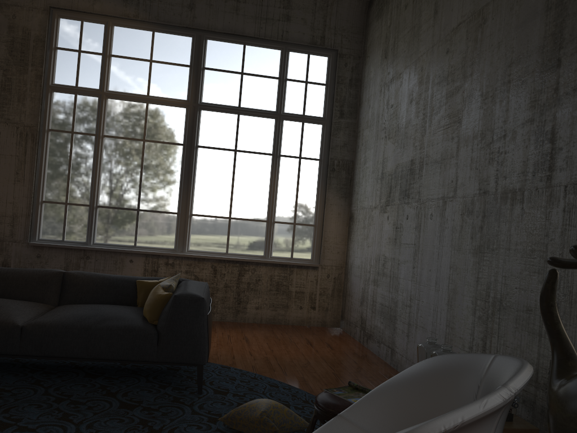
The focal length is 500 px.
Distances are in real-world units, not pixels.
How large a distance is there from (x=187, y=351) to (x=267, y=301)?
142 inches

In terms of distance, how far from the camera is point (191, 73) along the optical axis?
7.50m

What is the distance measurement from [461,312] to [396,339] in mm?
1462

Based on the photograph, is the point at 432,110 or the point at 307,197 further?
the point at 307,197

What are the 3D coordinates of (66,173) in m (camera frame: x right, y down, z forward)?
(-3.22, -0.86, 7.24)

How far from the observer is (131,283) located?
16.3 feet

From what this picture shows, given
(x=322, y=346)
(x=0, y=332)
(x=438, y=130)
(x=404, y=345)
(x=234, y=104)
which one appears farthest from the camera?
(x=234, y=104)

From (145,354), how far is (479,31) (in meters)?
3.97

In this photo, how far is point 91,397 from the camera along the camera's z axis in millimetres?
3875

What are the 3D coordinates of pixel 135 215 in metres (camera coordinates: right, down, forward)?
(-2.27, -0.26, 7.41)

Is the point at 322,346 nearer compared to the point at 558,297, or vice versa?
the point at 558,297

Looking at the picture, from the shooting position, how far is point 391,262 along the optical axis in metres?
5.96

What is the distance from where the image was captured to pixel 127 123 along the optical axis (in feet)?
24.2

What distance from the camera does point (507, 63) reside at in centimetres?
391

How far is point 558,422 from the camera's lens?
7.00 ft

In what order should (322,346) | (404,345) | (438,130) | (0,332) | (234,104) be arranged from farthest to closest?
(234,104) > (322,346) > (404,345) > (438,130) > (0,332)

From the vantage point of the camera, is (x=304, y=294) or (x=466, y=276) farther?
(x=304, y=294)

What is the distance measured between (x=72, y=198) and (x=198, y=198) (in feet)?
5.93

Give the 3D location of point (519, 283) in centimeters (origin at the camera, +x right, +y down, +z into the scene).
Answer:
(163, 36, 353)

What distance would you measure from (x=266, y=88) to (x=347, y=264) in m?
2.99

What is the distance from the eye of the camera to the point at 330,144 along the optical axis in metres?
7.82

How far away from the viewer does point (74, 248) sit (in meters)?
7.20

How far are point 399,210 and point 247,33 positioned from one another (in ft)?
12.4
